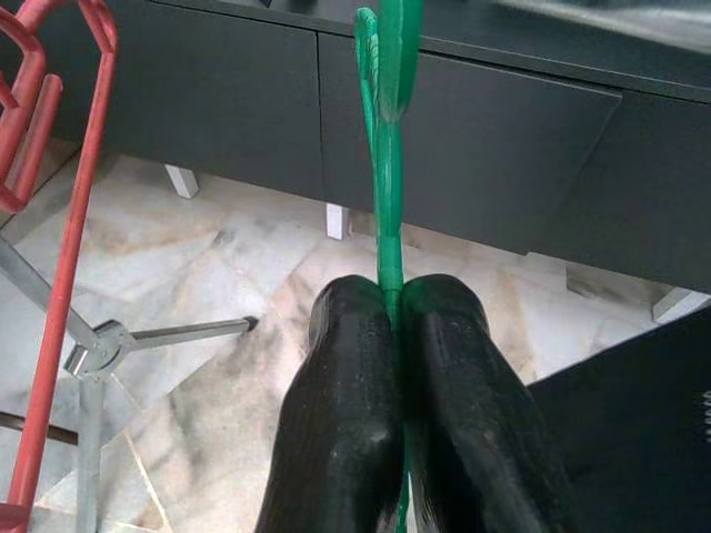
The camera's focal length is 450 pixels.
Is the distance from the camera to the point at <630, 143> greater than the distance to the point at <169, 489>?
no
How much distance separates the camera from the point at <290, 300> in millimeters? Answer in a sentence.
From where the picture was taken, the point at <290, 300> is about 978 mm away.
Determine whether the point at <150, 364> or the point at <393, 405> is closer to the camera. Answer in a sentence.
The nearer to the camera, of the point at <150, 364> and the point at <393, 405>, is the point at <393, 405>.
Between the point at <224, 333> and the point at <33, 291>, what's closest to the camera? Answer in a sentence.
For the point at <224, 333> versus the point at <33, 291>, closer to the camera is the point at <33, 291>.
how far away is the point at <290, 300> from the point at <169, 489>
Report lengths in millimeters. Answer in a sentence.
The Euclidean distance from the point at <169, 489> to the point at <290, 300> measures 412 mm.
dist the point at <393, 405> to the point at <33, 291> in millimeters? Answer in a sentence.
A string stretched from the point at <393, 405> to the point at <33, 291> would measure 538 mm.
